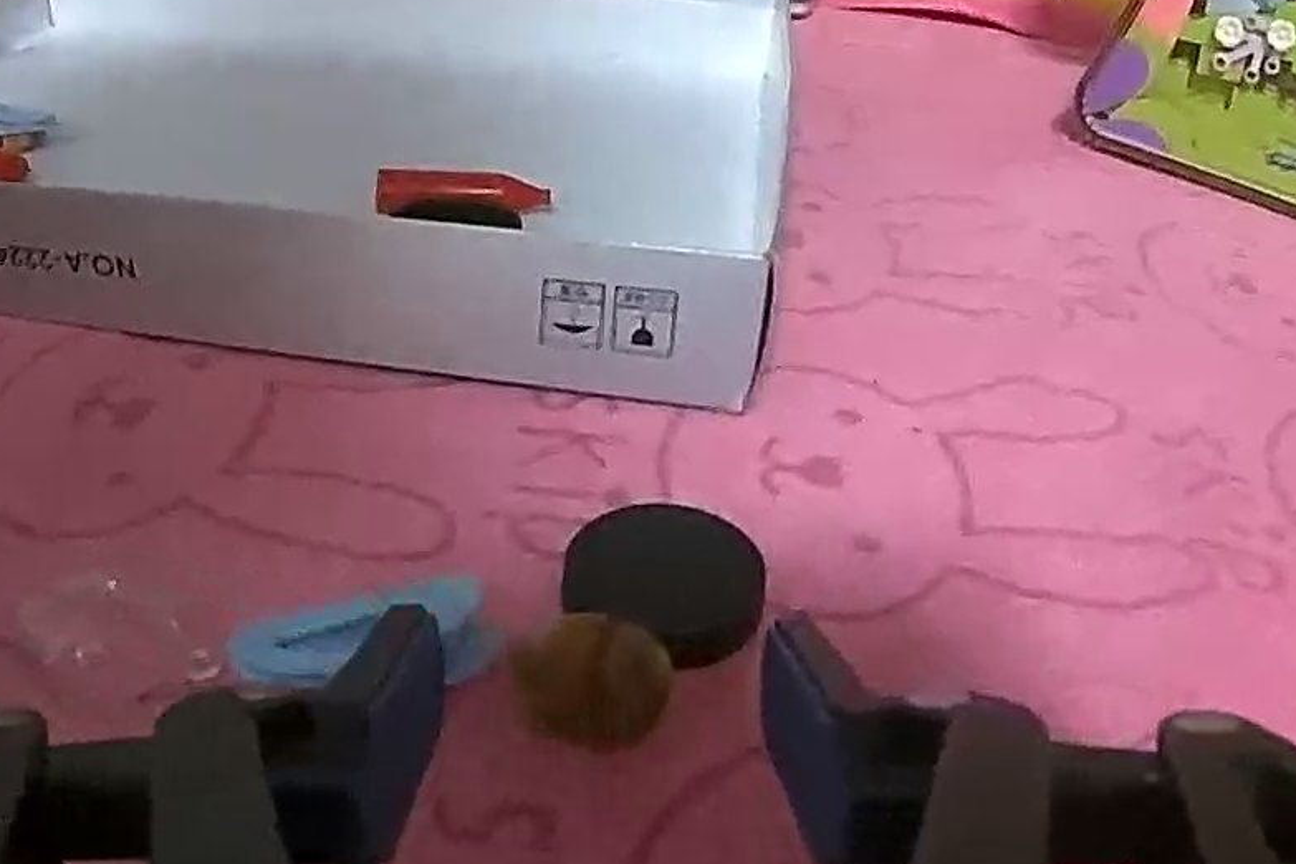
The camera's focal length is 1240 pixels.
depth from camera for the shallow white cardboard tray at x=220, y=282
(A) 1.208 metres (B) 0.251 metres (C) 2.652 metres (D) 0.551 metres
(B)
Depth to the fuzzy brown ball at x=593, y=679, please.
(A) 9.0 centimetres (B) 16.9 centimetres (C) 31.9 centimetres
(B)
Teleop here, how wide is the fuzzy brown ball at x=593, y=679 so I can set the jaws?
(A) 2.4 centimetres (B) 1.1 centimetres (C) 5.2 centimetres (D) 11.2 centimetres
(A)
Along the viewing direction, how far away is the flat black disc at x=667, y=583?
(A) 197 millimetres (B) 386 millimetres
(A)
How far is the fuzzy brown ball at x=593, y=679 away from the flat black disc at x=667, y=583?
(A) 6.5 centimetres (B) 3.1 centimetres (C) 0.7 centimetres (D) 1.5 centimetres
(B)
